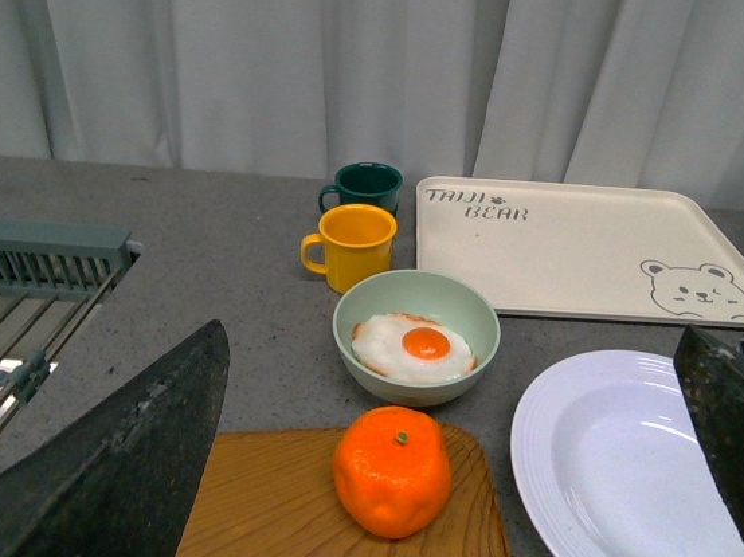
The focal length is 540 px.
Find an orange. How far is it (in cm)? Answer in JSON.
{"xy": [391, 462], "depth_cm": 31.4}
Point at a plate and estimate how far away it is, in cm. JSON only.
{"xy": [609, 463], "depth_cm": 39.3}
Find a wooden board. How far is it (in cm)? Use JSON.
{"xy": [266, 499], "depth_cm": 34.8}
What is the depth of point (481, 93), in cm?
69.0
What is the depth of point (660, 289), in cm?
57.9
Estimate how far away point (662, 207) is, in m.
0.73
